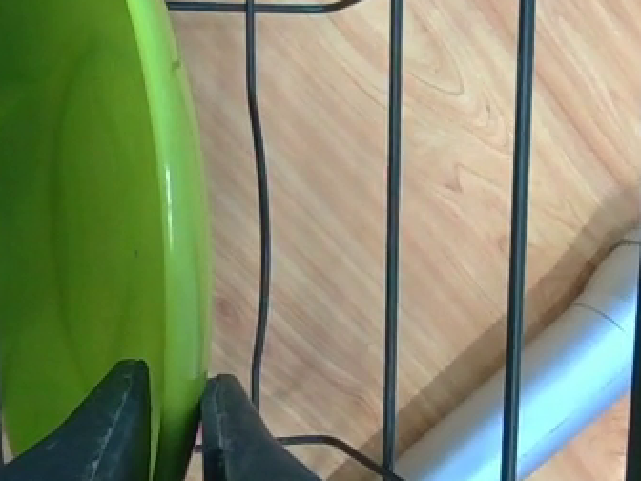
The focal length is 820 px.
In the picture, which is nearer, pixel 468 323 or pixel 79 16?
pixel 79 16

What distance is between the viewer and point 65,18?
16.7 centimetres

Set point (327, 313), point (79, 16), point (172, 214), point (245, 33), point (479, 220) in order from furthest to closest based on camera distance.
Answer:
point (479, 220), point (327, 313), point (245, 33), point (79, 16), point (172, 214)

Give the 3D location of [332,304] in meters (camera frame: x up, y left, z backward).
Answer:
(-0.023, -0.003, -0.289)

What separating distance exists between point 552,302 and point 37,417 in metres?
0.212

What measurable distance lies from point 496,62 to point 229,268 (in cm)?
12.3

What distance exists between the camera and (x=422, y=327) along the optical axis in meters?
0.305

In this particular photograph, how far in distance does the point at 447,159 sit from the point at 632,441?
0.163m

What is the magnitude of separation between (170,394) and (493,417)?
0.184m

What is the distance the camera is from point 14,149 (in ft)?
0.615

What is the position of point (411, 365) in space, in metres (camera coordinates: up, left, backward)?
(-0.046, -0.032, -0.304)

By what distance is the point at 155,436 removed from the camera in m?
0.128

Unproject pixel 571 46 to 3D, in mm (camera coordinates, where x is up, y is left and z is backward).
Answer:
(71, -91, -321)

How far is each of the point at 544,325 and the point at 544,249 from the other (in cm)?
2.9

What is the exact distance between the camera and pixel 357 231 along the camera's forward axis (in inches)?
11.46

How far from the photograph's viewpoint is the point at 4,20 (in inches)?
7.30

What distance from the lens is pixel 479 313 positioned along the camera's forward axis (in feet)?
1.030

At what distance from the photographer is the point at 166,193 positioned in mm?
133

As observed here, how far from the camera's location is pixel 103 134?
0.154 metres

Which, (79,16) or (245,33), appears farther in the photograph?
(245,33)

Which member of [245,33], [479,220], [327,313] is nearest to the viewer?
[245,33]

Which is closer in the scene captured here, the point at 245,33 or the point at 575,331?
the point at 245,33

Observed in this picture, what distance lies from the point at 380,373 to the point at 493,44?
12.4cm
